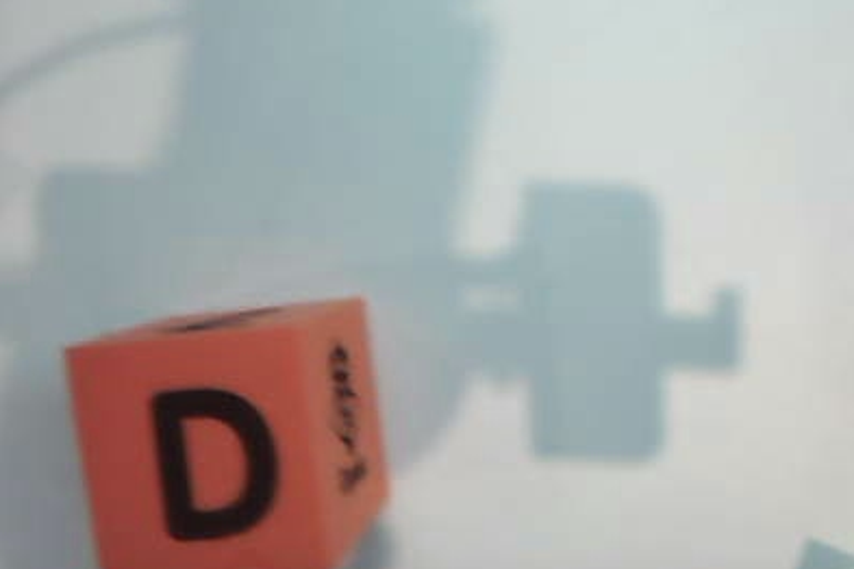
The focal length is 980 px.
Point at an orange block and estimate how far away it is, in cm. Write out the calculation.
Pixel: (229, 426)
Opposite edges: (83, 465), (379, 428)
Apparent size = √((379 - 83)² + (465 - 428)²) = 298 px
True size ≈ 6.6 cm
Depth = focal length · true size / apparent size = 980 · 6.6 / 298 = 21.7 cm
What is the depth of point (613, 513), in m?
0.244
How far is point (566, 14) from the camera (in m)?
0.236
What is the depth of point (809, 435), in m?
0.237
